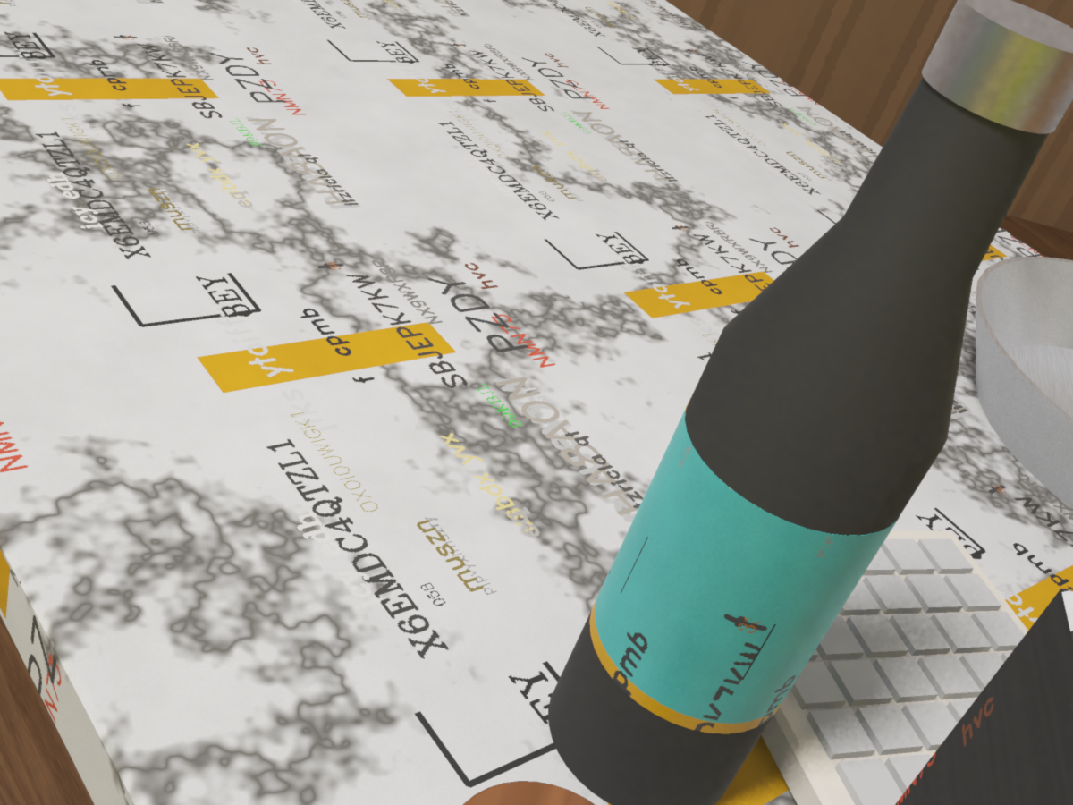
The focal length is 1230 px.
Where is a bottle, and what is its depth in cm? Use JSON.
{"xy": [807, 433], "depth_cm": 27.8}
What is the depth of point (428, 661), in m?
0.377
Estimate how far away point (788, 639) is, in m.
0.314
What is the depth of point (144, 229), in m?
0.519
